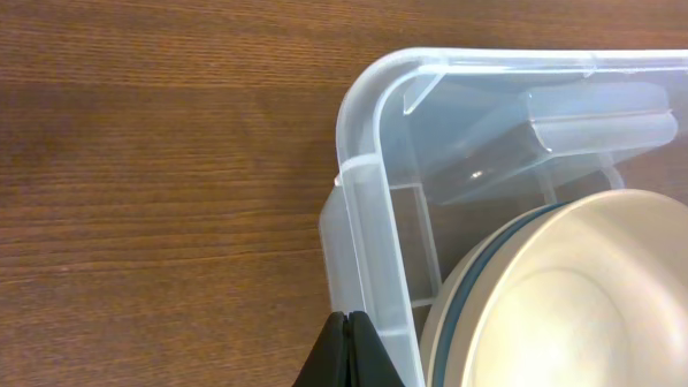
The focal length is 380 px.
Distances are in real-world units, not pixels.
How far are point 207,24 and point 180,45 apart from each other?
0.023 metres

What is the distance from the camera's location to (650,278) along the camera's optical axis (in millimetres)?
211

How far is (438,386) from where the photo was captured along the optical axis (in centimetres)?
15.1

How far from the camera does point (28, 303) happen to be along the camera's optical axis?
0.608ft

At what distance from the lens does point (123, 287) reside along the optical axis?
0.197 metres

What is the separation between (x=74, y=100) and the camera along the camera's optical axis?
0.686ft

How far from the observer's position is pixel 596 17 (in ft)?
1.087

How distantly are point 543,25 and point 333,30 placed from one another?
18.6 cm

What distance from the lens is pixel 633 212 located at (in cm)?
19.3

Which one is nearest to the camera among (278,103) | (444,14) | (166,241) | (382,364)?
(382,364)

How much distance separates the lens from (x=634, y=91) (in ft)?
0.521

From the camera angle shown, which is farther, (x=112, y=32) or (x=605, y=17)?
(x=605, y=17)

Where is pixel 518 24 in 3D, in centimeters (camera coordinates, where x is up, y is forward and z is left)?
(13.9, 30.5, -14.4)

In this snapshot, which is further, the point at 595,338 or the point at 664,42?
the point at 664,42

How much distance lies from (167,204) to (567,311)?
0.784ft

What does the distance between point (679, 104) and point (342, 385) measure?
222 millimetres

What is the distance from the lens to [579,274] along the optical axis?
0.701 feet

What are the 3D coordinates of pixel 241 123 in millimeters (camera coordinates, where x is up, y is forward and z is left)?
(42, 230, 63)

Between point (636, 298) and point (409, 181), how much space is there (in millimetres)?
152

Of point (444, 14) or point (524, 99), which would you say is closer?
point (524, 99)

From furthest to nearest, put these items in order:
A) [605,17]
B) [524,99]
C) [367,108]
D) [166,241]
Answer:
[605,17] → [166,241] → [524,99] → [367,108]

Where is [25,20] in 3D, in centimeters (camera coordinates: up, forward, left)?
(9.6, 21.2, 17.7)
